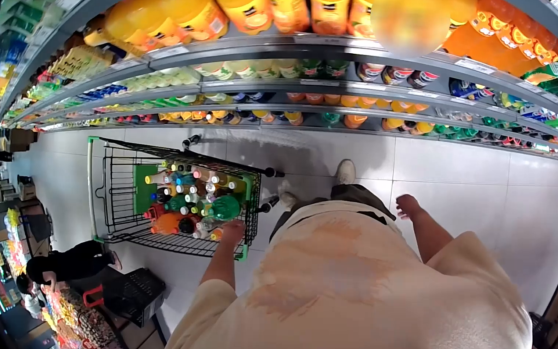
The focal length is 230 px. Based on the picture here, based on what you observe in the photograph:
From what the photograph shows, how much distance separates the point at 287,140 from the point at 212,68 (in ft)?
2.98

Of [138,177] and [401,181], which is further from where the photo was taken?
[401,181]

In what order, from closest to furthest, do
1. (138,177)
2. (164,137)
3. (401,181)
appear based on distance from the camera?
(138,177)
(401,181)
(164,137)

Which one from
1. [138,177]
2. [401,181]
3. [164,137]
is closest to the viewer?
[138,177]

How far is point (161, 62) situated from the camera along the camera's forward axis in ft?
1.46

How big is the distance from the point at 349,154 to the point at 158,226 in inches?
47.61

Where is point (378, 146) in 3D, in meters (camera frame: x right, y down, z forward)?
(0.665, -0.185, 1.401)

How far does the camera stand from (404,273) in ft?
0.76

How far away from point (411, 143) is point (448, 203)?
0.52m

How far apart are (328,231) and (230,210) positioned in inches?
23.35

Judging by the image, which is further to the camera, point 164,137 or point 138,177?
point 164,137

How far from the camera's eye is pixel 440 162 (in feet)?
4.25

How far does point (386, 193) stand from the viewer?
139.5cm

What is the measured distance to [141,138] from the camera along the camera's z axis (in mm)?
1684

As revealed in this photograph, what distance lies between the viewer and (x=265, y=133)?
147.9 centimetres

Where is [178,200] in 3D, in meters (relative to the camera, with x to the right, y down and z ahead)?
(-0.512, 0.136, 1.068)

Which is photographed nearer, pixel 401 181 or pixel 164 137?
pixel 401 181

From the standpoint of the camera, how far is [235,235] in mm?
721

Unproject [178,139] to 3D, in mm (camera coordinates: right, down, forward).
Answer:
(-761, -251, 1558)

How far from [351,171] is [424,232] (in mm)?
894

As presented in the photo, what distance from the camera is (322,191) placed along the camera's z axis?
140.8 centimetres

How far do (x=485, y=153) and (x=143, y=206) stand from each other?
2286mm

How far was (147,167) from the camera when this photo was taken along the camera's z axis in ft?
3.44
